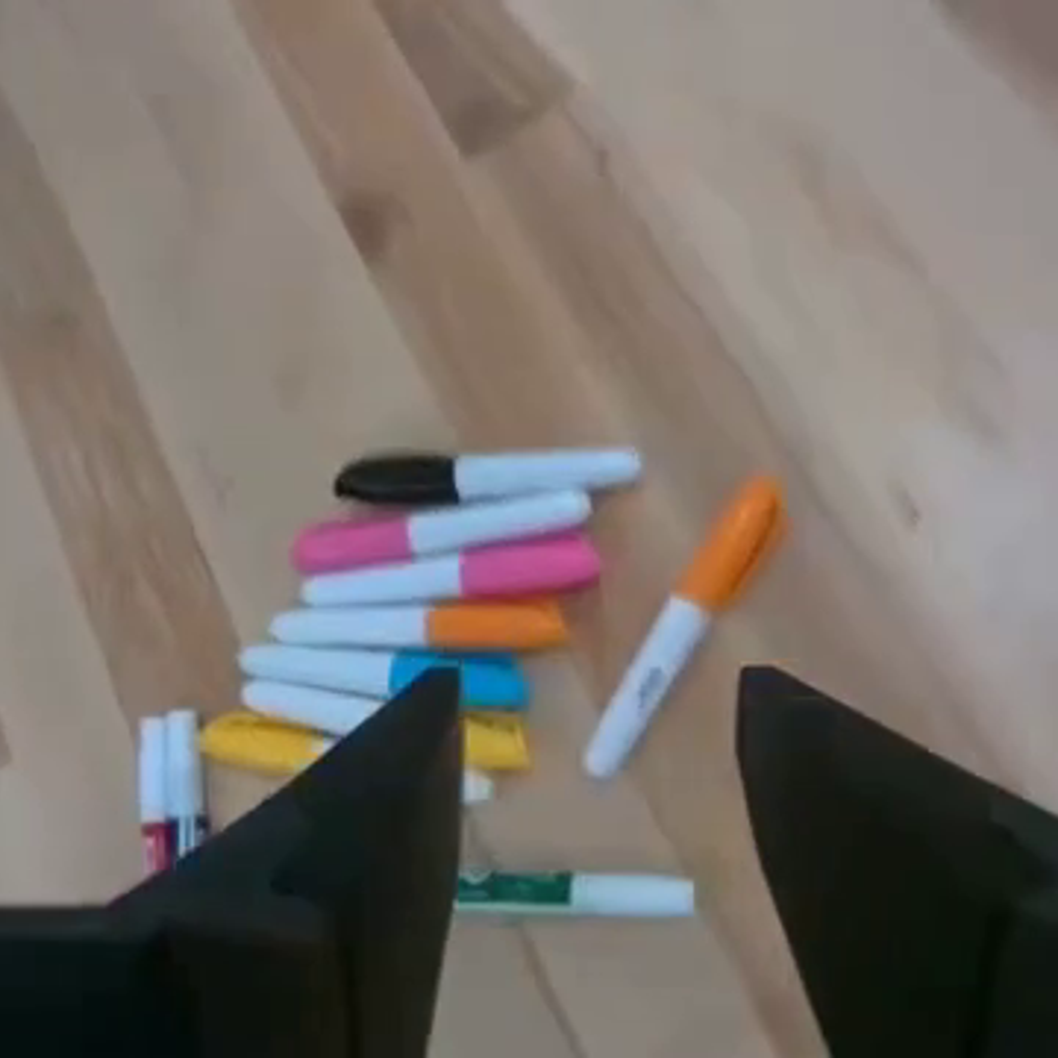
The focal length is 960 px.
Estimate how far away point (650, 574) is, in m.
0.255
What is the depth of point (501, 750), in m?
0.250
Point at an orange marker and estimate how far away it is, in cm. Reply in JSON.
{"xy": [462, 627], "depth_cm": 25.7}
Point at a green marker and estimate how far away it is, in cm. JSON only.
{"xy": [489, 891], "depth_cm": 24.5}
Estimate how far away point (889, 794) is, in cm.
7.3
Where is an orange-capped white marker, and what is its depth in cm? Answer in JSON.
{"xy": [730, 556], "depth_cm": 24.2}
